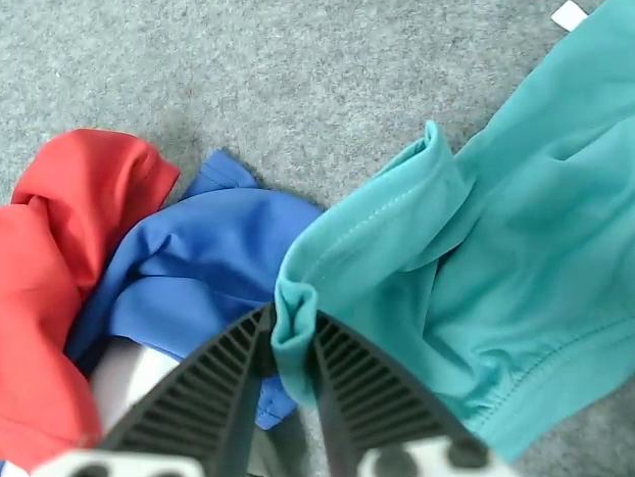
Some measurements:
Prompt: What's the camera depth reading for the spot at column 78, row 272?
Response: 224 mm

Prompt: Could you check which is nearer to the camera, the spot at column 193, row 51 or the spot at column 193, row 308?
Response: The spot at column 193, row 308

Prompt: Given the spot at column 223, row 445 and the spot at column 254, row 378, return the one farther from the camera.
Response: The spot at column 254, row 378

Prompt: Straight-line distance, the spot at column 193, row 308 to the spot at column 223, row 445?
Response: 148 mm

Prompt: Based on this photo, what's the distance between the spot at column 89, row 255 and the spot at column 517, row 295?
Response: 203 mm

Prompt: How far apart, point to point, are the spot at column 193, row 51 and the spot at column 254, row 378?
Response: 281 mm

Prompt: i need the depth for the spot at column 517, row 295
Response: 203 mm

